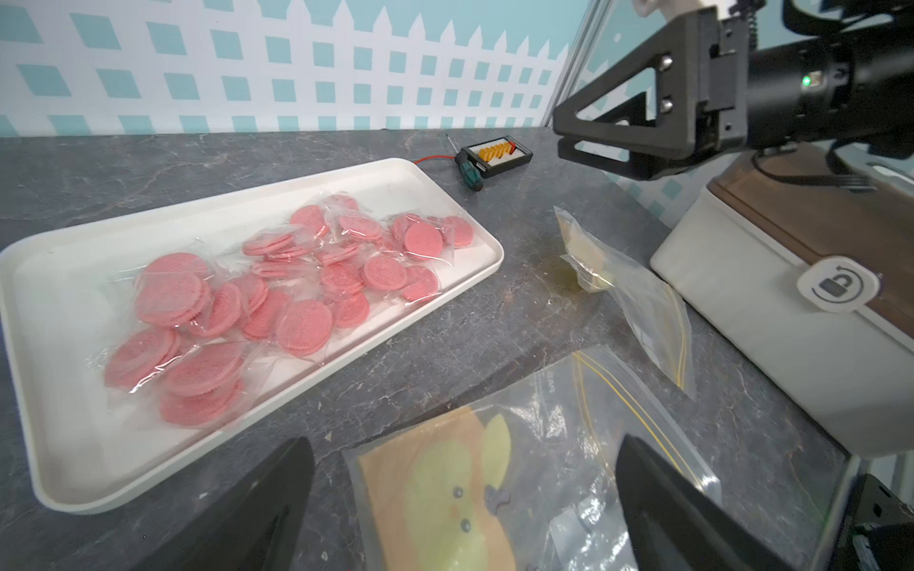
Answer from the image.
The distance separating the cookies @ (305, 328) from the fingertips is 8.3 inches.
The lateral and vertical move bringing the gripper in line with the ziploc bag @ (519, 469) is 1.9 inches right and 6.4 inches down.
Moving straight along its axis, the tool tip reaches the level of the ziploc bag @ (519, 469) after 4.1 inches.
